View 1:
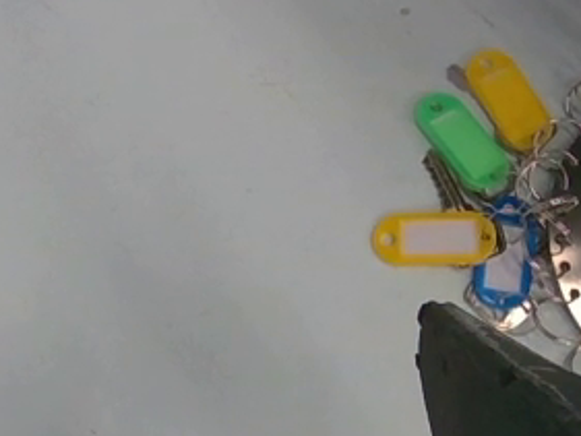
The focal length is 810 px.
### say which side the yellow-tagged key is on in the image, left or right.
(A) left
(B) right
(B) right

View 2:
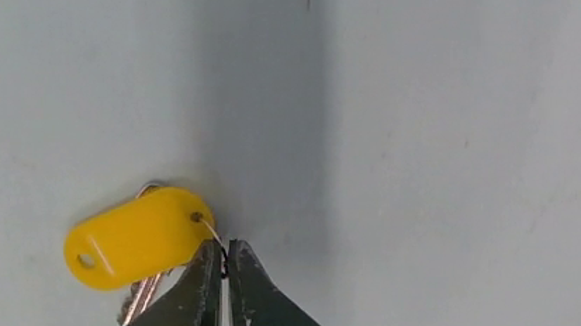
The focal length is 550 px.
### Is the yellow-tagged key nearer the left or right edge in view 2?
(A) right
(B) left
(B) left

